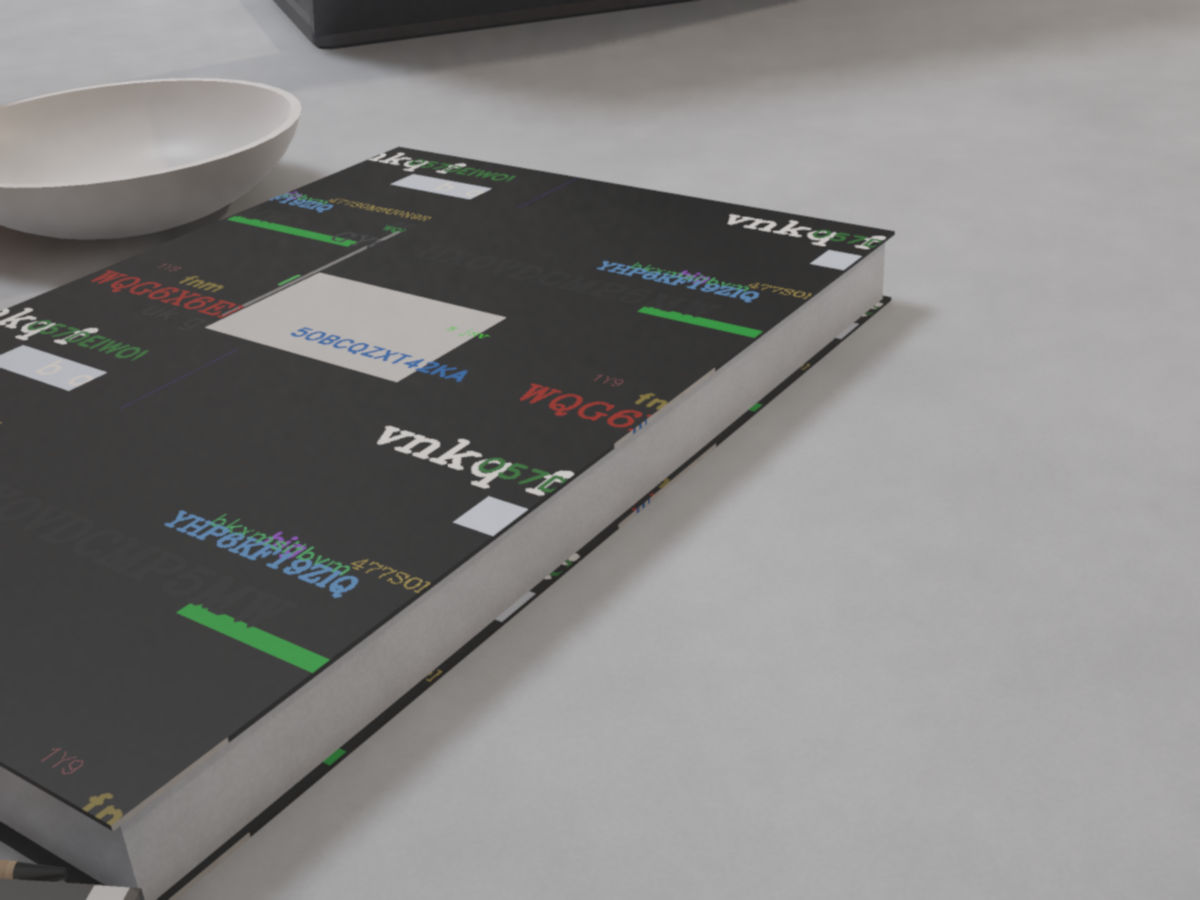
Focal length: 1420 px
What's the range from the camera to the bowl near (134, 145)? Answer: approximately 47.4 cm
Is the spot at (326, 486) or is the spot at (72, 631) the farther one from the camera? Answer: the spot at (326, 486)
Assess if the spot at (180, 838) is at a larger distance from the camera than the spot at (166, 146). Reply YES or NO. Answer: NO
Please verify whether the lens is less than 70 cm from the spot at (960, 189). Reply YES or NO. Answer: YES
